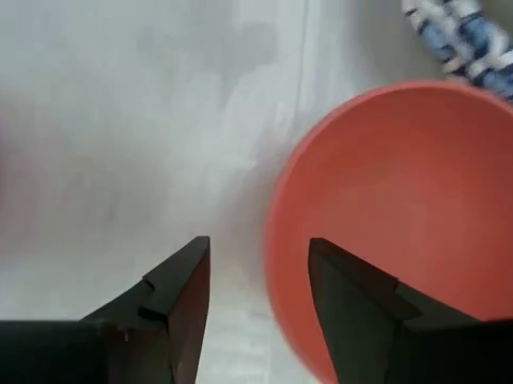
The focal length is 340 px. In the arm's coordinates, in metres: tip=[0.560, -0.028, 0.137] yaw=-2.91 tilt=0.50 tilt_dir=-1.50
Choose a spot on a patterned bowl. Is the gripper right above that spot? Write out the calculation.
Patterned bowl: at (478, 43)
Where the gripper would land: (222, 243)
Error right in the image: about 0.144 m
Error up in the image: about 0.118 m
Image right, in the arm's axes = (cos(yaw), sin(yaw)) = (cos(-2.91), sin(-2.91)) = (-0.973, -0.230)
Image up, in the arm's axes = (-sin(yaw), cos(yaw)) = (0.230, -0.973)
Move = error right * image right + error up * image up = 0.144 * (-0.973, -0.230) + 0.118 * (0.230, -0.973) = (-0.113, -0.148) m
New position = tip + move = (0.560, -0.028) + (-0.113, -0.148) = (0.447, -0.176) m
Length of the move = sqrt((-0.113)^2 + (-0.148)^2) = 0.186 m
Lined up (within 0.02 m)? 0.186 >= 0.02, so no
